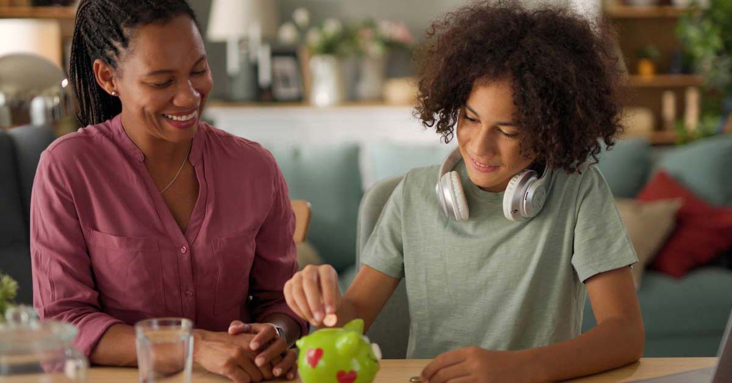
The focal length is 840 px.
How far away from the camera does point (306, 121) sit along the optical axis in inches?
211

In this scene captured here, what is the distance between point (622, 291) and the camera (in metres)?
1.25

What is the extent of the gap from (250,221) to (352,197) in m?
2.14

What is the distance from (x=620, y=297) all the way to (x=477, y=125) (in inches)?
13.2

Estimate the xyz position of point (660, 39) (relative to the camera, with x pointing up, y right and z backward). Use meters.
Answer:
(1.03, 2.00, -5.68)

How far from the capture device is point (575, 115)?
4.24 feet

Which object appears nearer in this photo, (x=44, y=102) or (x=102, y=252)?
(x=102, y=252)

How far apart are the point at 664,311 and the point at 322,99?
284 cm

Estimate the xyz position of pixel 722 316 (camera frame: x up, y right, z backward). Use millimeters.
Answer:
(-472, 1350, -3174)

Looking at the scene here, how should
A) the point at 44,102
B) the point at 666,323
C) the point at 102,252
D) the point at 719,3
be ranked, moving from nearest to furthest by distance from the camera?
the point at 102,252 → the point at 44,102 → the point at 666,323 → the point at 719,3

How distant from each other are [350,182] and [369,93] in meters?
1.98

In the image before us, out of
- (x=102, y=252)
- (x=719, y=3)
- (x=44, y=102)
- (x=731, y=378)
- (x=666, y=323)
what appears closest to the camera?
(x=731, y=378)

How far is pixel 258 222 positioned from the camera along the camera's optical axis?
4.72 feet

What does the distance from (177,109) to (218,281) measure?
0.96 feet

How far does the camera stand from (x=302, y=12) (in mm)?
5441

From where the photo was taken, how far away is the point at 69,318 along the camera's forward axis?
4.09 ft

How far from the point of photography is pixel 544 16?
4.41 ft

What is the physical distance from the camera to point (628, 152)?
376 cm

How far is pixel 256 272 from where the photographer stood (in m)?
1.51

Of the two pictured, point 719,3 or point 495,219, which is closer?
point 495,219

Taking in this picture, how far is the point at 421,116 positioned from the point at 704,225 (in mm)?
2285

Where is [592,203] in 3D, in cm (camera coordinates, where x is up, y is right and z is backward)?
(-2, 36, -133)
